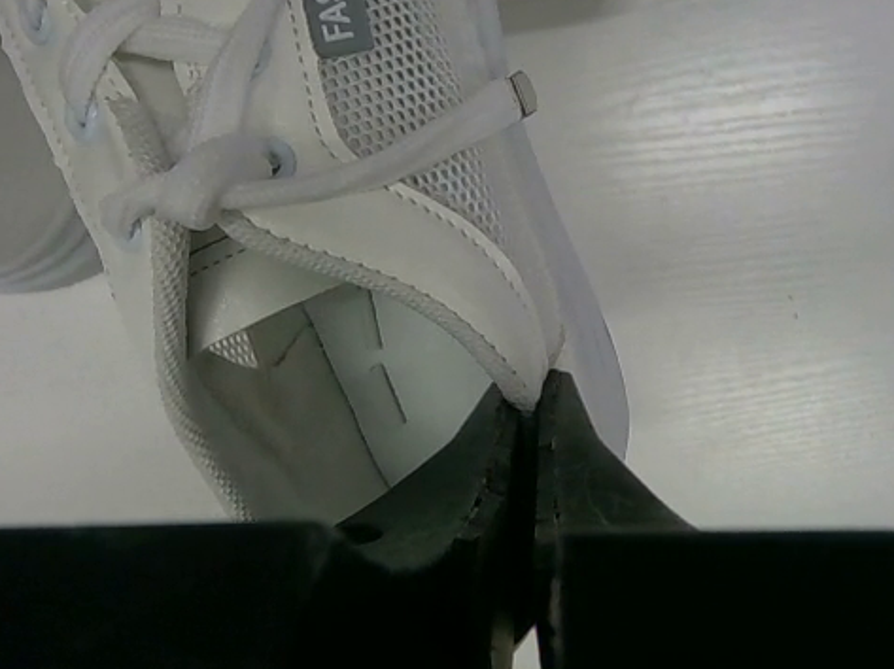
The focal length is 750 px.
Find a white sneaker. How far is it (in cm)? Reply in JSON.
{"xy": [252, 42], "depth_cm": 12.1}
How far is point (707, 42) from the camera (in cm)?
27.7
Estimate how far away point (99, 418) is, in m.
0.294
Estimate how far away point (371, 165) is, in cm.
12.1
